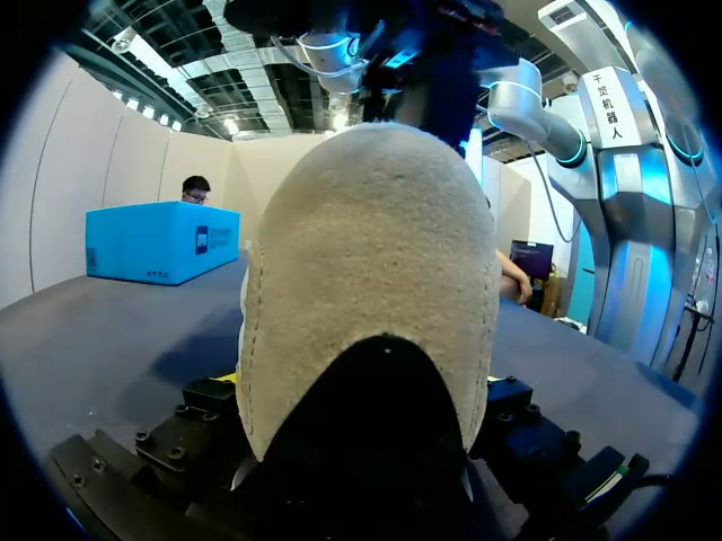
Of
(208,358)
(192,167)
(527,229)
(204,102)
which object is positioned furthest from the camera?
(204,102)

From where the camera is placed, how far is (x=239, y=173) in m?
2.233

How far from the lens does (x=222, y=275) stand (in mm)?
431

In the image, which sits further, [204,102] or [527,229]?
[204,102]

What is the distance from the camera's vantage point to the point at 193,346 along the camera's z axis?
0.530 ft

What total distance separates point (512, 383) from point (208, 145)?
2.940 metres

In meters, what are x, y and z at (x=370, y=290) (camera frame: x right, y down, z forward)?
(0.003, 0.004, 0.063)

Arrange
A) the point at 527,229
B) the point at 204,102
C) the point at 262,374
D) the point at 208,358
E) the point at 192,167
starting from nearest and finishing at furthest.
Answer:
1. the point at 262,374
2. the point at 208,358
3. the point at 192,167
4. the point at 527,229
5. the point at 204,102

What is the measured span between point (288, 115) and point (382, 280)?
568.0cm

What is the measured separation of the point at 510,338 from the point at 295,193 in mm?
289

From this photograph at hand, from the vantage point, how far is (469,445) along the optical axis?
0.061 m

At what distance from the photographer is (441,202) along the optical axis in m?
0.067

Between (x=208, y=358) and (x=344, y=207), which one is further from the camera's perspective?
(x=208, y=358)

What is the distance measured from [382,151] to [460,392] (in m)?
0.078

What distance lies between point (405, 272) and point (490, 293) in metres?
0.032

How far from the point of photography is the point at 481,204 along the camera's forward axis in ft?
0.240

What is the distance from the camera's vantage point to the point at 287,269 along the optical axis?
0.066m

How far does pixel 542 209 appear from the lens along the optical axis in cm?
236.1

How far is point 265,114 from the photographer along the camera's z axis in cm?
392.6

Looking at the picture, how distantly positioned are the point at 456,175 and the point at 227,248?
621mm

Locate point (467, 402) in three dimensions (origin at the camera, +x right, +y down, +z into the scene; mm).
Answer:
(35, 40, 62)

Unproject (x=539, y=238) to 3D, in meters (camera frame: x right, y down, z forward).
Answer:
(2.376, -0.492, 2.449)
